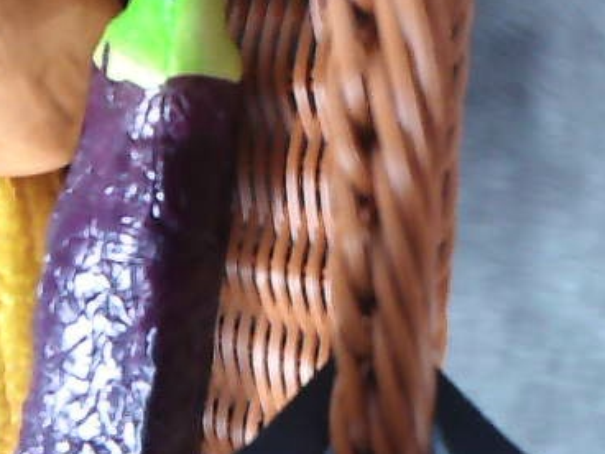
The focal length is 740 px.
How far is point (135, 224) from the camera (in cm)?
13.6
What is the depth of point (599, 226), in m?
0.165
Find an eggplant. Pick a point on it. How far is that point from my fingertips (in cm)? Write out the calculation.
Where the fingertips would meet: at (387, 367), depth ≈ 13.4 cm
Eggplant: at (138, 226), depth ≈ 13.6 cm
Forward = object depth - fingertip depth = 13.6 - 13.4 = 0.2 cm
Right of the fingertips ≈ -4.6 cm
Down from the fingertips ≈ -2.6 cm
Straight-line distance = √(forward² + right² + down²) = √(0.2² + (-4.6)² + (-2.6)²) = 5.3 cm
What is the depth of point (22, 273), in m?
0.172
